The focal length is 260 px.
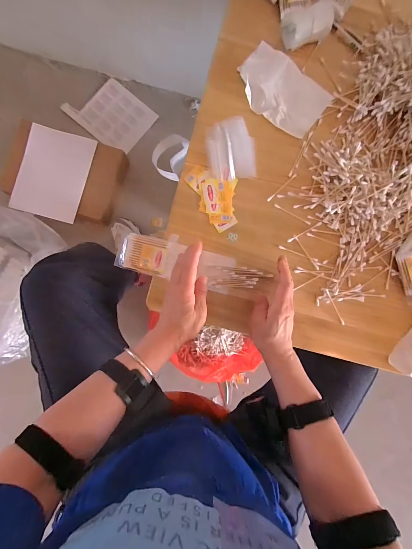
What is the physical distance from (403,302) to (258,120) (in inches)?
17.00

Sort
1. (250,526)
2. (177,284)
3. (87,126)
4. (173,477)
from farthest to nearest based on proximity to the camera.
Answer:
(87,126) > (177,284) > (173,477) > (250,526)

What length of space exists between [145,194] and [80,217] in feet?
1.086

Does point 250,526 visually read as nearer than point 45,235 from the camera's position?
Yes

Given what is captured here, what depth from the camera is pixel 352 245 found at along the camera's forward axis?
47.4 cm

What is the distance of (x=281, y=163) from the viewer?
1.576 ft

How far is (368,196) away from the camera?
0.450 meters

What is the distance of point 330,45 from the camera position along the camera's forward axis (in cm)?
49.3

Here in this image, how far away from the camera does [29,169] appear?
1083 millimetres

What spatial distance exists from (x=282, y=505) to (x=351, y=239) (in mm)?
456

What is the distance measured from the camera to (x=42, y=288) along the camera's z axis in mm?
493

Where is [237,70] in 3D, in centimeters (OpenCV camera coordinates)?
(5.8, -38.0, 47.9)

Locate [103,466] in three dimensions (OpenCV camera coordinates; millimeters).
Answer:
(-120, 223, 299)

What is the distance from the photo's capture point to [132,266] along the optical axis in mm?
447

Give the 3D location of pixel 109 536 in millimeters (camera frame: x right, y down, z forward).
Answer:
(-67, 181, 177)

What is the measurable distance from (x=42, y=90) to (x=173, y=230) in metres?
2.011

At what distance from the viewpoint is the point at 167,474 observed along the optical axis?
0.295 m

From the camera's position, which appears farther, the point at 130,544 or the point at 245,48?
the point at 245,48

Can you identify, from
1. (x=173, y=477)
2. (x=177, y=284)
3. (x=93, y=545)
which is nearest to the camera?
(x=93, y=545)

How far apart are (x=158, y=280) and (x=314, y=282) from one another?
0.285 metres

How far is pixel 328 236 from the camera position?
478 millimetres

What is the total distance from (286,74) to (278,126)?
0.094 m

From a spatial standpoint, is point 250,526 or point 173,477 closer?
point 250,526
